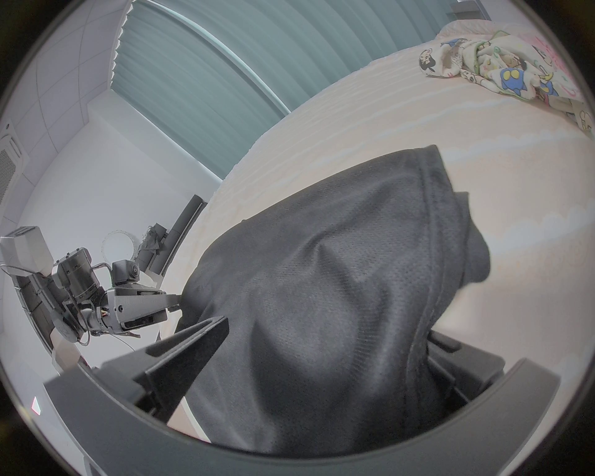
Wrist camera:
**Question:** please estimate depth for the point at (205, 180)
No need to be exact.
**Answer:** Approximately 85in

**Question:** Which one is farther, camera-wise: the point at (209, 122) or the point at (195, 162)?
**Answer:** The point at (195, 162)

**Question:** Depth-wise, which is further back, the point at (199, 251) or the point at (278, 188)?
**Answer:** The point at (199, 251)

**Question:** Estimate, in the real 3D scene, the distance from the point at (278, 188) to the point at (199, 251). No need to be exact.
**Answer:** Approximately 12in

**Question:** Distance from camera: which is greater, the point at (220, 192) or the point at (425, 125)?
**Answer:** The point at (220, 192)

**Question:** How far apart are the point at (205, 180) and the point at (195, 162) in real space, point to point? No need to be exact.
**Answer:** Approximately 13in

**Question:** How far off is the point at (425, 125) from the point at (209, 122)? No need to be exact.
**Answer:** Approximately 85in

